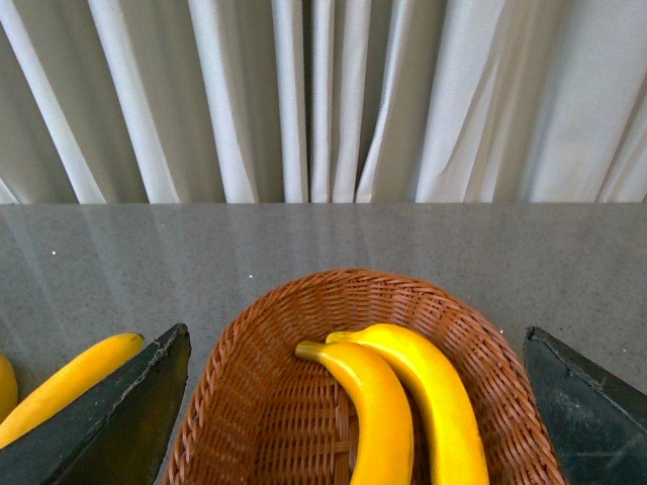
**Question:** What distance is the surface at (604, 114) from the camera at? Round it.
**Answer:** 22 in from the camera.

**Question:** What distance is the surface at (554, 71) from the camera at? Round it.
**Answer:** 22 in from the camera.

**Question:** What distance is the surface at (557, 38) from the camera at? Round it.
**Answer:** 21 in from the camera.

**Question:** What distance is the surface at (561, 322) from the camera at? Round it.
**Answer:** 17 in from the camera.

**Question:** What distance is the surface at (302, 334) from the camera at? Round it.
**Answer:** 15 in from the camera.

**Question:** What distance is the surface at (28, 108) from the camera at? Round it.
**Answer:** 24 in from the camera.

